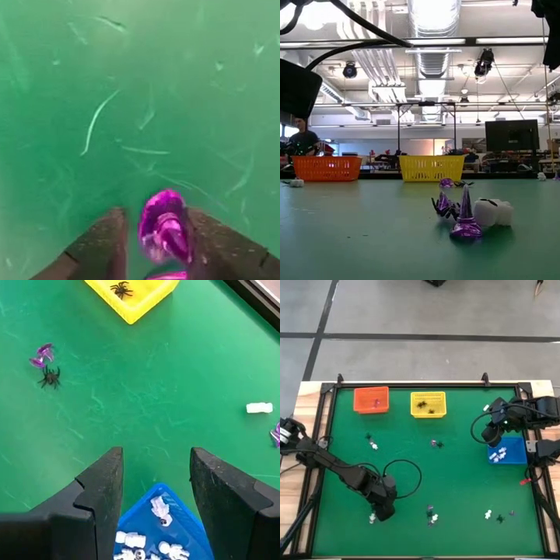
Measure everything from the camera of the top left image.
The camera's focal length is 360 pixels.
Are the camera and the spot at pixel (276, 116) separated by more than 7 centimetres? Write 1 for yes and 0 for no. 1
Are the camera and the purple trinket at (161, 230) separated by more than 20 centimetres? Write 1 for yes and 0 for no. 0
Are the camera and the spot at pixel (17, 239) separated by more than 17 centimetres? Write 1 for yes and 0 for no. 0
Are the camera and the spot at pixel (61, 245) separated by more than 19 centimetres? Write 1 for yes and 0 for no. 0
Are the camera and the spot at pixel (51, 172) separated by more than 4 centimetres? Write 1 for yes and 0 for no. 1
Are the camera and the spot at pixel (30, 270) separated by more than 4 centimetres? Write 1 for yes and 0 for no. 1
